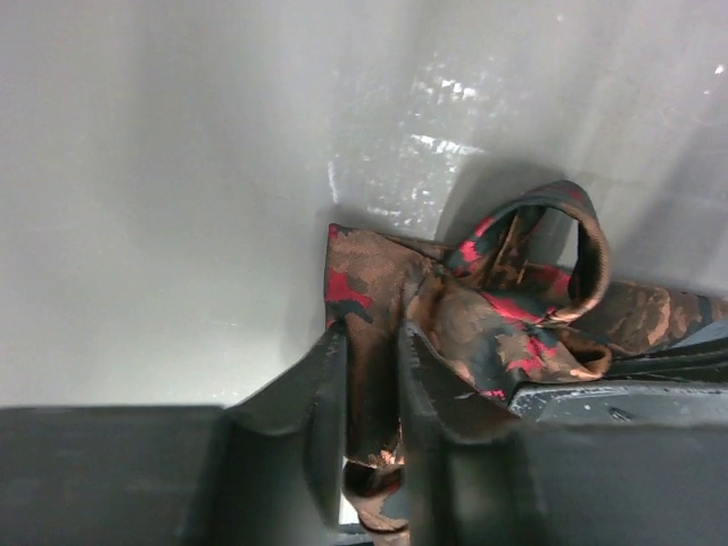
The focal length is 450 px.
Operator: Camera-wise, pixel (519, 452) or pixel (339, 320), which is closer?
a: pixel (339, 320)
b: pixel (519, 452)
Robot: b
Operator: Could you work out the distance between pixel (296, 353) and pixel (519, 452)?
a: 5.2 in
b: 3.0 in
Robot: a
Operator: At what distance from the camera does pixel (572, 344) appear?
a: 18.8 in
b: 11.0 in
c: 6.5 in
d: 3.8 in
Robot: c
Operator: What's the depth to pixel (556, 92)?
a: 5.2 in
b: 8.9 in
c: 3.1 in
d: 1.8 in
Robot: a
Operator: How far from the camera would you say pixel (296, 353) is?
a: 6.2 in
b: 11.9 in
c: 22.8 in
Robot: a
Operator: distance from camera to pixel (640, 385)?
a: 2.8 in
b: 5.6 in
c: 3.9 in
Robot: b
